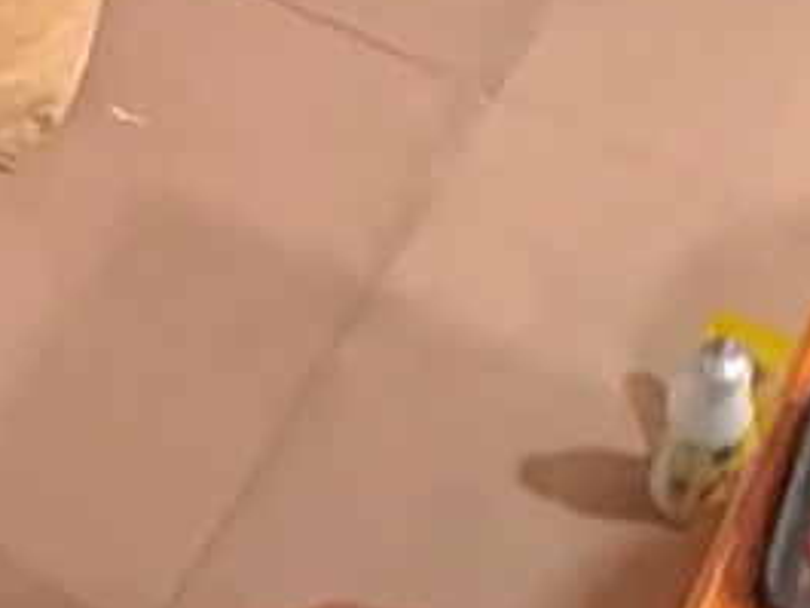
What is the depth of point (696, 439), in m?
1.101
